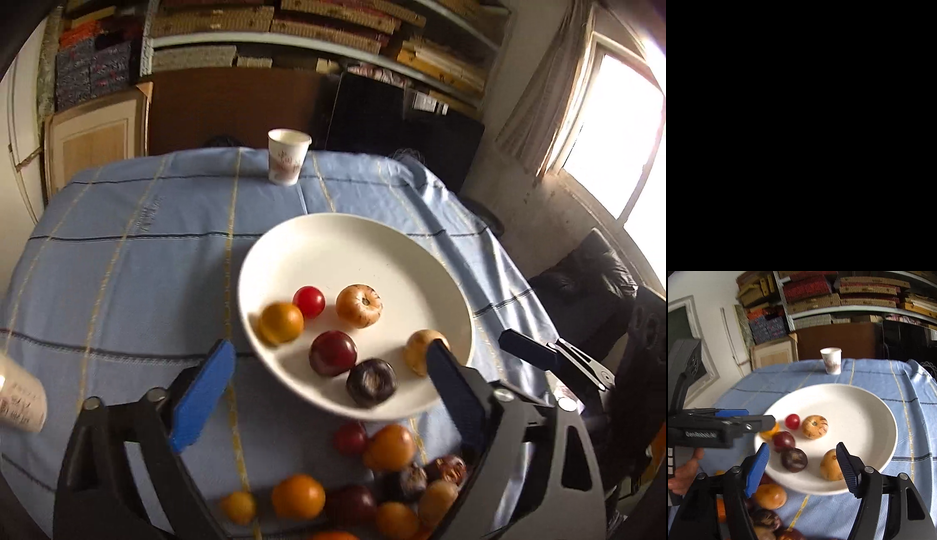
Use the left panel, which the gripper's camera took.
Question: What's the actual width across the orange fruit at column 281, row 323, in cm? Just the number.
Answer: 4

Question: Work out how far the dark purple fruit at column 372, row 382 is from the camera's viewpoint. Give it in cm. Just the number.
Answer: 19

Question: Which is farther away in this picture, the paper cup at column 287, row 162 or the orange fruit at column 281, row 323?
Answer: paper cup

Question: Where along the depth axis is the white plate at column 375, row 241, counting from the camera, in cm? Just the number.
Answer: 34

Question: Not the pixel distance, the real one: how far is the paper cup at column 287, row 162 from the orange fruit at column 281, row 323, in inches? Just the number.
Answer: 11

